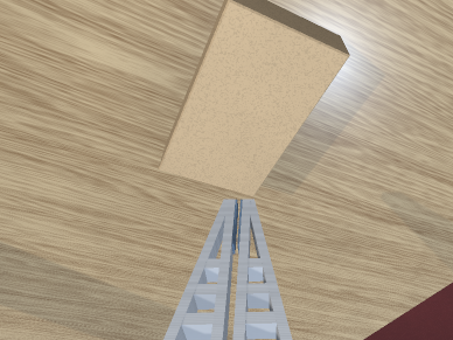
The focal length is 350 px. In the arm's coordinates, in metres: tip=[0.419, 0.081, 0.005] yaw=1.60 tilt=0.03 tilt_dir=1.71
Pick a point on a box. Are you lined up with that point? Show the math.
Box: pixel (250, 92)
Where the gripper would land: (242, 114)
Error right in the picture ≈ 0.004 m
Error up in the picture ≈ 0.012 m
Picture right, in the arm's axes = (cos(yaw), sin(yaw)) = (cos(1.60), sin(1.60)) = (-0.029, 1.000)
Picture up, in the arm's axes = (-sin(yaw), cos(yaw)) = (-1.000, -0.029)
Move = error right × picture right + error up × picture up = 0.004 × (-0.029, 1.000) + 0.012 × (-1.000, -0.029) = (-0.012, 0.004) m
New position = tip + move = (0.419, 0.081) + (-0.012, 0.004) = (0.407, 0.085) m
Distance to move = √((-0.012)² + 0.004²) = 0.013 m
Lined up (within 0.02 m)? 0.013 < 0.02, so yes
